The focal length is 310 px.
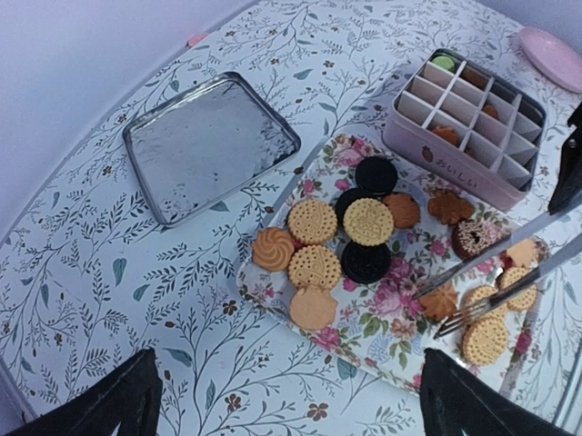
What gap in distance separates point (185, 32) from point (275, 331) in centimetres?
50.3

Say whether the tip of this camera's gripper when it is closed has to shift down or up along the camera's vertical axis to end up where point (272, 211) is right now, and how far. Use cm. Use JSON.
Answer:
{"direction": "up", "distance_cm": 5.5}

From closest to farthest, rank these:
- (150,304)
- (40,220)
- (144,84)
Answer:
(150,304)
(40,220)
(144,84)

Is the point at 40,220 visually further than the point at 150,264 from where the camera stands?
Yes

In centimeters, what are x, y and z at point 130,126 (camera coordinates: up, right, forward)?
(12.0, -21.7, 37.8)

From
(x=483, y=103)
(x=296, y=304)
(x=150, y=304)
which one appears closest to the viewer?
(x=296, y=304)

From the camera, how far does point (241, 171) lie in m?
0.342

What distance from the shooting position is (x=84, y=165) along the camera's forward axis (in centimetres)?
36.8

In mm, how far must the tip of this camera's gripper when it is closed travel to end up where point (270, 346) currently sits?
184

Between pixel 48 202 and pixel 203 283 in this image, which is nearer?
pixel 203 283

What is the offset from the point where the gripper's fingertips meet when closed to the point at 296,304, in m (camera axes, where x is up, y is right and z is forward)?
(-0.025, 0.007, 0.163)

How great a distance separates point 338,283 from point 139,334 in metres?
0.204

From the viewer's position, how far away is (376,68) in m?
0.413

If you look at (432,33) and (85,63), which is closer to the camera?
(85,63)

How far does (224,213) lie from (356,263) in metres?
0.146

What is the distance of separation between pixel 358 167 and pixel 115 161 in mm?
310

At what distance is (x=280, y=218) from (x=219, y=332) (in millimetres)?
125

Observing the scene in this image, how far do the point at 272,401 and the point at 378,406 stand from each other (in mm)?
96

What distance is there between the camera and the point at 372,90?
39.3 centimetres

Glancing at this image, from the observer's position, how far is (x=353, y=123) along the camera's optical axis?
36.7 cm

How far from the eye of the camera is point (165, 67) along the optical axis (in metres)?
0.444

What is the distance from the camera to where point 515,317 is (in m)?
0.251

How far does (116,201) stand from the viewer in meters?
0.338

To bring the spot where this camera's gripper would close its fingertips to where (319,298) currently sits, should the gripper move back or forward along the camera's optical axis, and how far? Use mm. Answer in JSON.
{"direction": "forward", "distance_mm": 162}

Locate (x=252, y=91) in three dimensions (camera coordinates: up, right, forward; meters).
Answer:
(0.165, -0.048, 0.392)

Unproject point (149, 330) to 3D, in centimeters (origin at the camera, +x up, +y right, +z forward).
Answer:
(-11.5, -13.8, 27.3)

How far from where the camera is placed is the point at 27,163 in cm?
33.8
